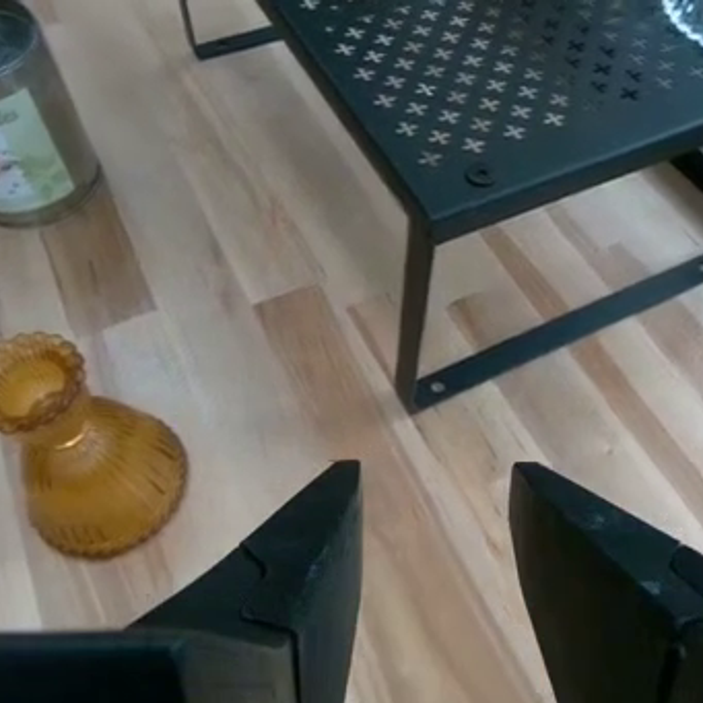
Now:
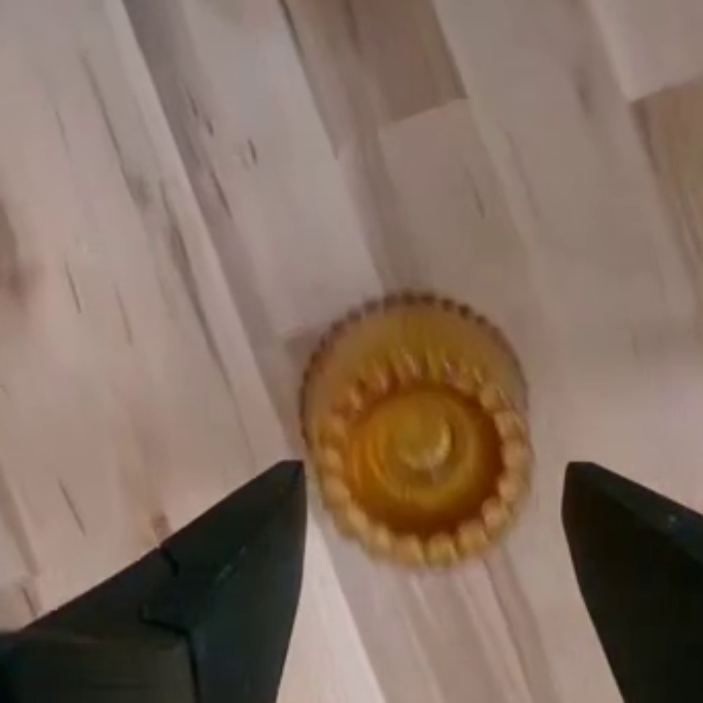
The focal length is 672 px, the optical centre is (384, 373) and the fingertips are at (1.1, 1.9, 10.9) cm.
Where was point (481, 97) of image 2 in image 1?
[166, 309]
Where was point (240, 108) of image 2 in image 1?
[20, 325]
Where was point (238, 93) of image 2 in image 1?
[21, 318]
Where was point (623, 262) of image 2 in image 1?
[251, 384]
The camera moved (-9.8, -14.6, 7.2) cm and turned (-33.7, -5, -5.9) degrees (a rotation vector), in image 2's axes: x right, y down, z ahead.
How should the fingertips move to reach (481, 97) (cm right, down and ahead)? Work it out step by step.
Match in image 1: (166, 309)
Lens distortion: small
Corrected for the turn = (166, 309) rotated by (33.7, 5, 5.9) degrees = (212, -193)
Shift in y = -193 - 97 = -290 px
Pixels from centre = -193 - 373 = -566 px
Depth = (focal length * move down - pixels from centre * move ahead) / shift = (672 * (-14.6) - (-566) * 7.2) / (-290) = (-9811.2 - (-4075.2)) / (-290) = -5736 / (-290) = 19.8 cm
Right of the camera = (x - centre x) * depth / focal length = (481 - 384) * 19.8 / 672 = 2.9 cm
Down from the camera = (y - centre y) * depth / focal length = (97 - 373) * 19.8 / 672 = -8.1 cm
Offset = (right, down, depth) - fingertips = (2.9, -8.1, 19.8) - (1.1, 1.9, 10.9) = (1.8, -10.0, 8.9) cm
Would closing now pinch that exact spot? no
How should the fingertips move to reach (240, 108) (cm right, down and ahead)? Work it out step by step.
Match in image 1: (20, 325)
Lens distortion: small
Corrected for the turn = (20, 325) rotated by (33.7, 5, 5.9) degrees = (38, -181)
Shift in y = -181 - 108 = -289 px
Pixels from centre = -181 - 373 = -554 px
Depth = (focal length * move down - pixels from centre * move ahead) / shift = (672 * (-14.6) - (-554) * 7.2) / (-289) = (-9811.2 - (-3988.8)) / (-289) = -5822.4 / (-289) = 20.1 cm
Right of the camera = (x - centre x) * depth / focal length = (240 - 384) * 20.1 / 672 = -4.3 cm
Down from the camera = (y - centre y) * depth / focal length = (108 - 373) * 20.1 / 672 = -7.9 cm
Offset = (right, down, depth) - fingertips = (-4.3, -7.9, 20.1) - (1.1, 1.9, 10.9) = (-5.4, -9.8, 9.2) cm
Would closing now pinch that exact spot? no
